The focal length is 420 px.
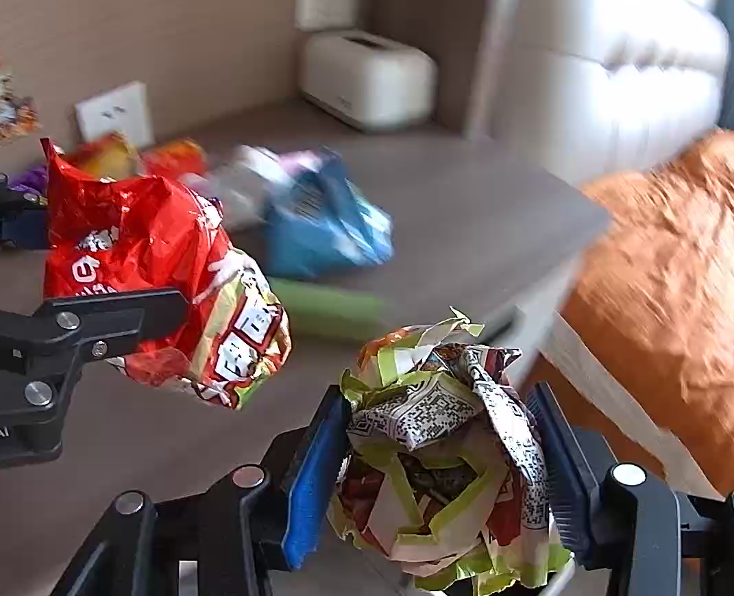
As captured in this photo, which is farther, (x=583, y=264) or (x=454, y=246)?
(x=583, y=264)

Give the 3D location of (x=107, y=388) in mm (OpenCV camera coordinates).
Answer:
(-175, 59, 237)

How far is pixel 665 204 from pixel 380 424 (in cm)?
116.5

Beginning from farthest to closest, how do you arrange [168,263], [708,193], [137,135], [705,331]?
[708,193], [705,331], [137,135], [168,263]

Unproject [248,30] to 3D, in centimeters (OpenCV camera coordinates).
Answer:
(-16.6, -33.5, 44.5)

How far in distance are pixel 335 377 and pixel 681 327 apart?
69.0 cm

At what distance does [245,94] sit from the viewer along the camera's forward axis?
19.99 inches

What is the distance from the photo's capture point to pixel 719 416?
1.649 feet

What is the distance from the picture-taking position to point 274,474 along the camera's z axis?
0.078m

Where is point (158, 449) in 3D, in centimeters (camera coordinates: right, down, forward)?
(-12.4, 8.6, 21.3)

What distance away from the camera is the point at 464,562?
0.282ft

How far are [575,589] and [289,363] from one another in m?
0.965

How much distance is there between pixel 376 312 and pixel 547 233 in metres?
0.198

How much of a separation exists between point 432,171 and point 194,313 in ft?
1.110

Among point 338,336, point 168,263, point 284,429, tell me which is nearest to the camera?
point 168,263

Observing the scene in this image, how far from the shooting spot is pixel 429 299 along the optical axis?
29.7 centimetres

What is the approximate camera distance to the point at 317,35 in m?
0.493

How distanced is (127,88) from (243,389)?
0.444 metres

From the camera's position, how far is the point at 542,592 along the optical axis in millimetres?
529

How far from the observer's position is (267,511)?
7.0 cm

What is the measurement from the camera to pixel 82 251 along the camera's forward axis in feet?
0.380

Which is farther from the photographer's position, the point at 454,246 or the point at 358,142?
the point at 358,142
